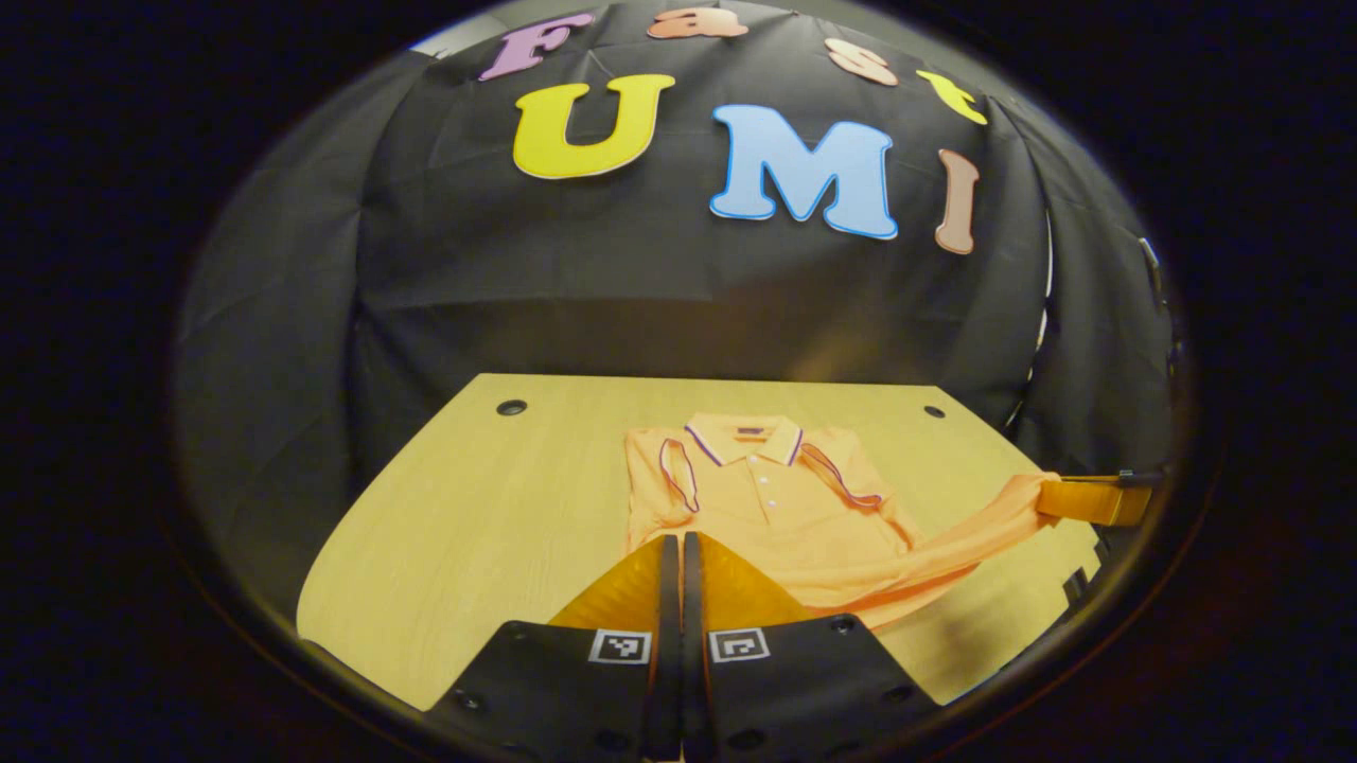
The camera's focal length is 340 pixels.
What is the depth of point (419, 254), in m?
0.565
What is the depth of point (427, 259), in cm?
57.2
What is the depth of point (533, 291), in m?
0.624
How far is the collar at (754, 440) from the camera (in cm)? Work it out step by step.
True size ≈ 16.8 cm
Opposite edges: (694, 439), (800, 442)
Size in the image = √((800 − 694)² + (442 − 439)²) = 106 px
Depth = focal length × true size / size in the image = 340 × 16.8 / 106 = 53.9 cm
